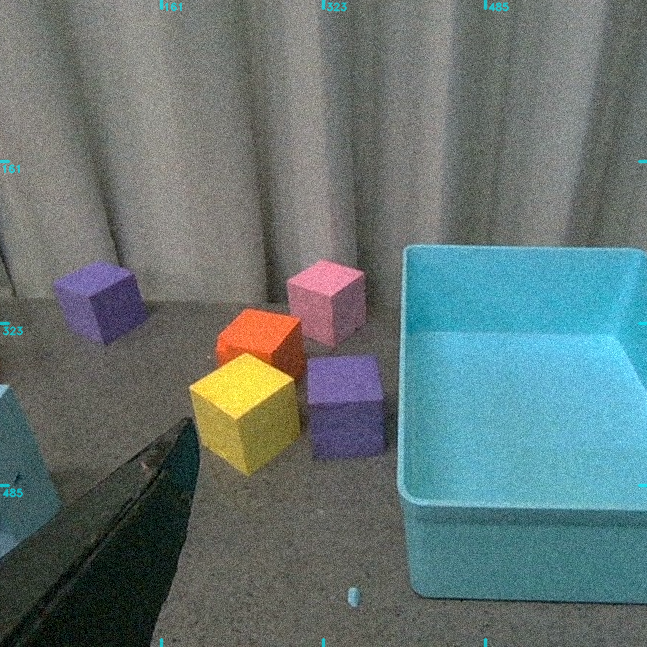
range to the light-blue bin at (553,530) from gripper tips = 0.254 metres
